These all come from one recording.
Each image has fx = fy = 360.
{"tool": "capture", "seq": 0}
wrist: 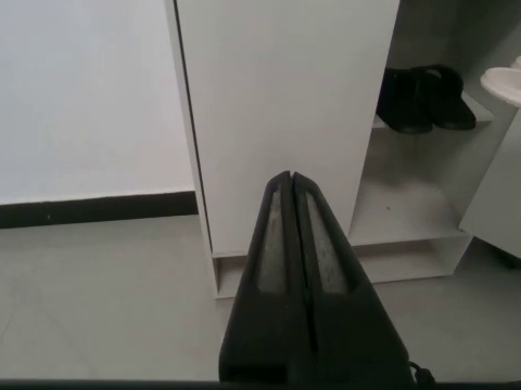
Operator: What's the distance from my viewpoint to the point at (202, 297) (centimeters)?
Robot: 76.2
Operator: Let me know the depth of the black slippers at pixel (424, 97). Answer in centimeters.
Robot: 61.4
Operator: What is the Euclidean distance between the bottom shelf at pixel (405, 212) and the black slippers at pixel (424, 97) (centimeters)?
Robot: 23.9
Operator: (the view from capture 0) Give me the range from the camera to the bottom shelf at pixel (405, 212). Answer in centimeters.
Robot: 73.8
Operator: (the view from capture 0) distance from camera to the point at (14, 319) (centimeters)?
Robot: 72.8
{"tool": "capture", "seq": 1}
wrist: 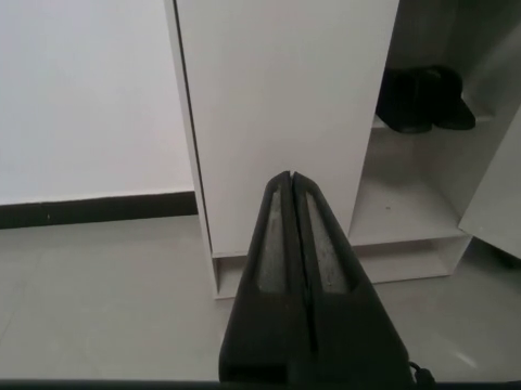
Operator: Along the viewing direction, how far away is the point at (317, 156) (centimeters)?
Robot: 52.6
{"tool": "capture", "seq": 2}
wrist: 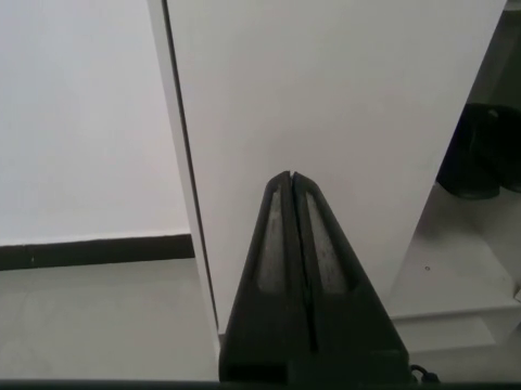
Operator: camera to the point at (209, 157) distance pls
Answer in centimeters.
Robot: 30.5
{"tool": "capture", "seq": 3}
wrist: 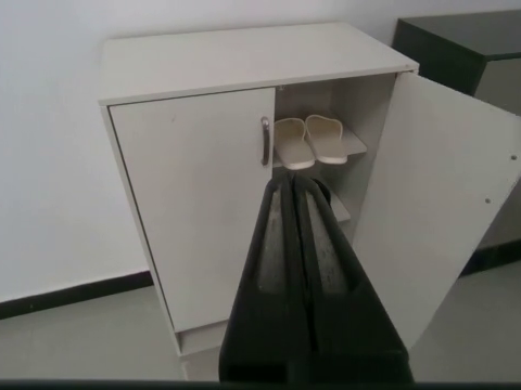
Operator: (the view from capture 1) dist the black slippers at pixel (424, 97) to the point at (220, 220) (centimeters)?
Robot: 41.1
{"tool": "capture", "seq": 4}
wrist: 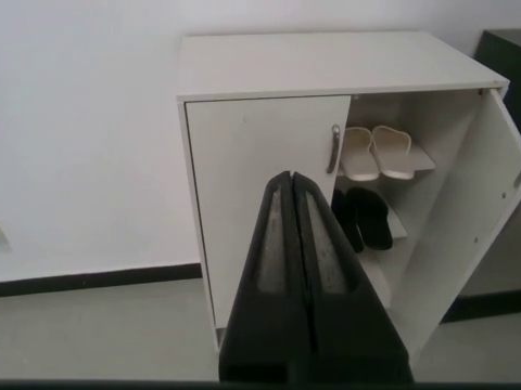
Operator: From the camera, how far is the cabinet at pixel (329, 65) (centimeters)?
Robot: 58.9
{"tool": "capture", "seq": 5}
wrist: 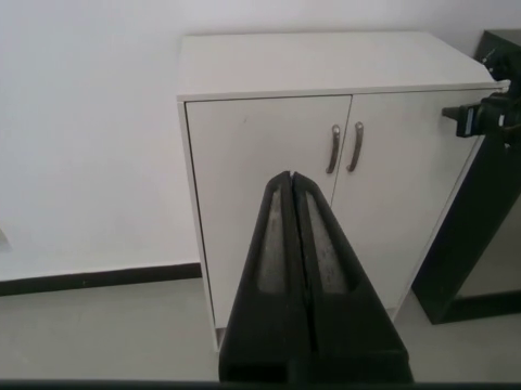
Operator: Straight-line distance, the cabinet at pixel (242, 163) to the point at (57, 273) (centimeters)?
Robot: 86.5
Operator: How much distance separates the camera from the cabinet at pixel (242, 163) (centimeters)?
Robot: 58.0
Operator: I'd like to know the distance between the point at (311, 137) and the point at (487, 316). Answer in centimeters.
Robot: 101.5
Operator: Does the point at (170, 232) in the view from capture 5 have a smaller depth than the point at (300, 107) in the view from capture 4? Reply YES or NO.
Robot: NO
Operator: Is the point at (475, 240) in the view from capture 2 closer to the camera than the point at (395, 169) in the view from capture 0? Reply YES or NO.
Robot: YES
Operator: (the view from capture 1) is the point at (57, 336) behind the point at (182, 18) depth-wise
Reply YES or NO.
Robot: YES
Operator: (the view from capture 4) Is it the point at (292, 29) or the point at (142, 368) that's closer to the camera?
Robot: point at (292, 29)
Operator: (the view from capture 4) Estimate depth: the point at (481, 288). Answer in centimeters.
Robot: 103.5
